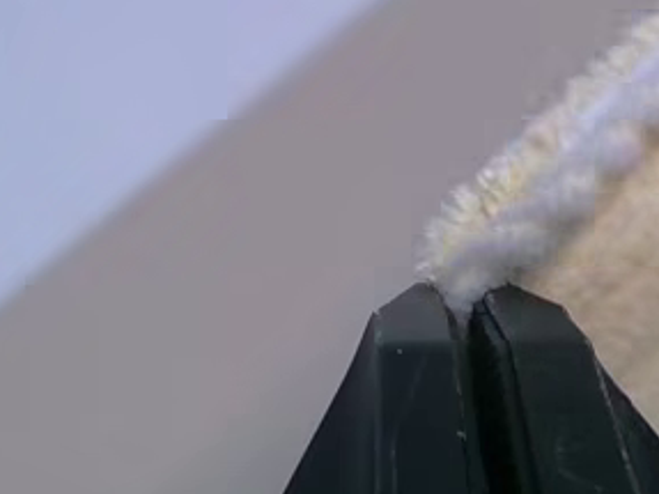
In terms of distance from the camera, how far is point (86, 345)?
40.2cm

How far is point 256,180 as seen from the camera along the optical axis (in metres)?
0.43

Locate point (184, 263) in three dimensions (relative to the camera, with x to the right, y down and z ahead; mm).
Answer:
(-64, 7, 411)

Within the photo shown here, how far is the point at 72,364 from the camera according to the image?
39.7 centimetres

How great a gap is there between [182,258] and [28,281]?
0.323ft

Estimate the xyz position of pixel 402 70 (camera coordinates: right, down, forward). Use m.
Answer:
(0.036, -0.087, 0.444)

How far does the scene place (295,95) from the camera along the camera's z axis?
1.550 ft

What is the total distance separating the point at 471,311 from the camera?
85 mm

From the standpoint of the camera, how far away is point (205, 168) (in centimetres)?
46.2

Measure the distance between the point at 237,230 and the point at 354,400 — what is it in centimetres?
33.8

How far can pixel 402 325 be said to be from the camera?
8.4cm

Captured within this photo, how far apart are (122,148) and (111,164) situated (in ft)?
0.03

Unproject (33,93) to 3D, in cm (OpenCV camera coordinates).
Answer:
(-13.9, -7.3, 43.2)

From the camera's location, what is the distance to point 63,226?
46.4 centimetres

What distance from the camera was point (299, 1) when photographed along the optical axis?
48.5cm
